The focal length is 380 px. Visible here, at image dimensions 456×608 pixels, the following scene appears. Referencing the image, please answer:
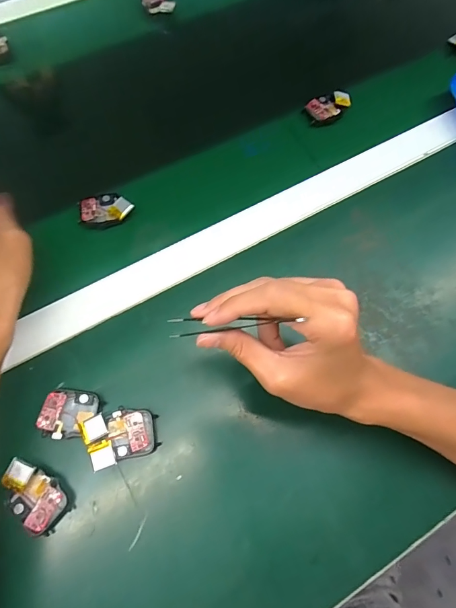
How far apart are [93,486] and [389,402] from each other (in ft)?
0.806

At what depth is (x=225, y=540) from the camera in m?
0.306

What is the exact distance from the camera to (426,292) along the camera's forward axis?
1.274ft

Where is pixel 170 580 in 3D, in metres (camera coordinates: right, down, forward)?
(-0.045, 0.214, 0.295)

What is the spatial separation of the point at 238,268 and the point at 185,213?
8.5 cm

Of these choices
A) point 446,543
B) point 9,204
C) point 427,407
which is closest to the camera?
point 427,407

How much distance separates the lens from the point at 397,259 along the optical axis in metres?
0.403

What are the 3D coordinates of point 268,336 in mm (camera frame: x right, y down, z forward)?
(31, 25, 287)

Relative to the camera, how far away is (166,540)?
0.997 feet

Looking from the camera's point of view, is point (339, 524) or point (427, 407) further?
point (339, 524)

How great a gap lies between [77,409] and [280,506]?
19.1cm

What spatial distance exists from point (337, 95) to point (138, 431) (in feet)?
1.444

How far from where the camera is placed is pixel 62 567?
11.50 inches

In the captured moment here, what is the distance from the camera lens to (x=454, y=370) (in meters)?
0.371

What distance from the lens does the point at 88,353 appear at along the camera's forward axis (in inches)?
14.00

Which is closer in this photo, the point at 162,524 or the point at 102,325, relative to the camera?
the point at 162,524

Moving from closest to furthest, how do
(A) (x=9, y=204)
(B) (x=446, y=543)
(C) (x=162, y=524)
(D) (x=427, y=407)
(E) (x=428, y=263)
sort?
(D) (x=427, y=407) → (C) (x=162, y=524) → (A) (x=9, y=204) → (E) (x=428, y=263) → (B) (x=446, y=543)

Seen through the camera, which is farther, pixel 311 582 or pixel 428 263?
pixel 428 263

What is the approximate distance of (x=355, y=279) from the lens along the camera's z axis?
39.6 centimetres

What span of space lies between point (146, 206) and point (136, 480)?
0.868 ft

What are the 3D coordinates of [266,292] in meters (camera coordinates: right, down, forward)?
(0.024, -0.007, 0.236)

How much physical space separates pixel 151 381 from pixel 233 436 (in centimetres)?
8.9

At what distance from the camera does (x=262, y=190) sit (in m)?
0.429
